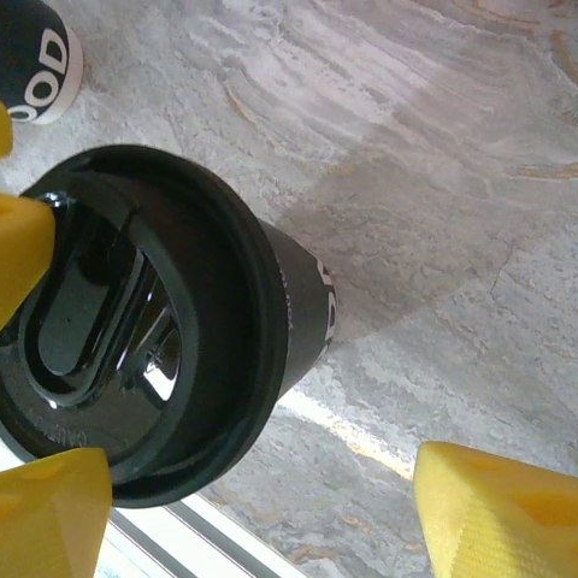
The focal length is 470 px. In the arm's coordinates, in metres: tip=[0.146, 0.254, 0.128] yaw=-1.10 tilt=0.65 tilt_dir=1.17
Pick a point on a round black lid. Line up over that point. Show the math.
Round black lid: at (129, 325)
Spot straight below the gripper: (380, 381)
Offset right in the picture ~ -0.028 m
Offset up in the picture ~ 0.028 m
Picture right, in the arm's axes = (cos(yaw), sin(yaw)) = (cos(-1.10), sin(-1.10)) = (0.454, -0.891)
Picture up, in the arm's axes = (-sin(yaw), cos(yaw)) = (0.891, 0.454)
Move = offset right * picture right + offset up * picture up = -0.028 * (0.454, -0.891) + 0.028 * (0.891, 0.454) = (0.012, 0.038) m
Goal = tip + move = (0.146, 0.254) + (0.012, 0.038) = (0.158, 0.292) m
Distance to move = sqrt(0.012**2 + 0.038**2) = 0.040 m
Lined up before the move (within 0.02 m)? 0.040 >= 0.02, so no
